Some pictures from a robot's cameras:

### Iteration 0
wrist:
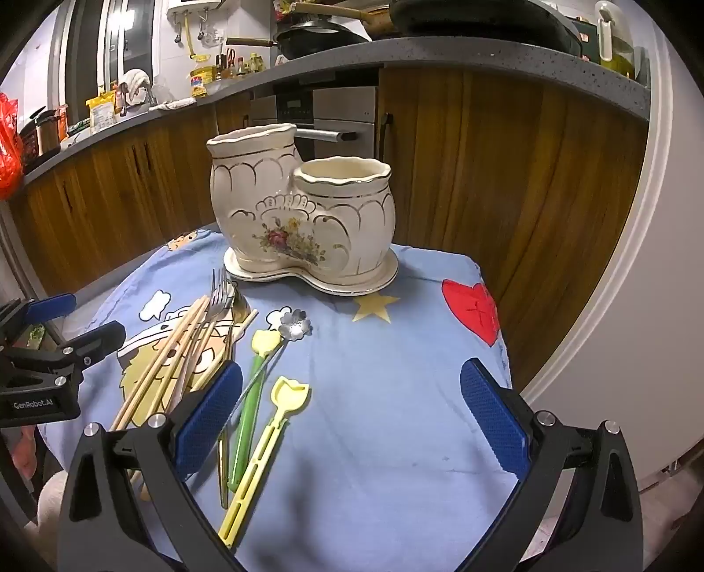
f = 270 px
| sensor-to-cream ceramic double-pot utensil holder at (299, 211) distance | 20 cm |

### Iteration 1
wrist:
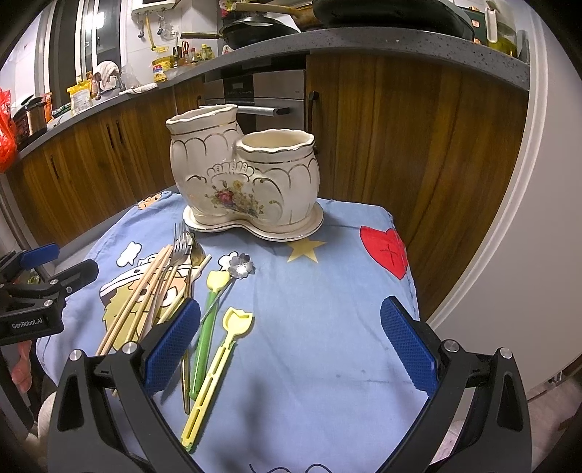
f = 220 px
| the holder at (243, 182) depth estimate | 21 cm |

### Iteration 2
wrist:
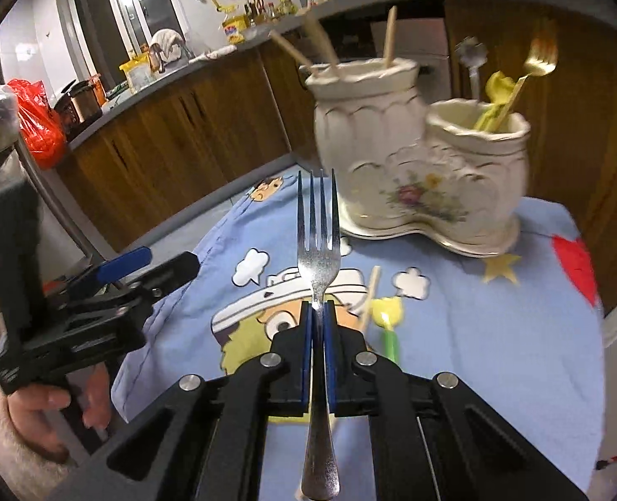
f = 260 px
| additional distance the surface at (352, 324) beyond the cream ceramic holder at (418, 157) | 3 cm |
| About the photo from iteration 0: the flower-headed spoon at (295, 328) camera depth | 23 cm |
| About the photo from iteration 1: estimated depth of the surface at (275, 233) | 25 cm |
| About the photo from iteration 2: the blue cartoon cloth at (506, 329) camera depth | 14 cm |
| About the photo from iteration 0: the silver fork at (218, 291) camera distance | 27 cm |
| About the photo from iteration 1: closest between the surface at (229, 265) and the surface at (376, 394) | the surface at (376, 394) |
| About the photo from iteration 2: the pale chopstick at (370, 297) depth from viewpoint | 20 cm |
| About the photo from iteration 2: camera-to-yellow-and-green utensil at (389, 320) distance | 18 cm |
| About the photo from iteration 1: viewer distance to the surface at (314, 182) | 22 cm |
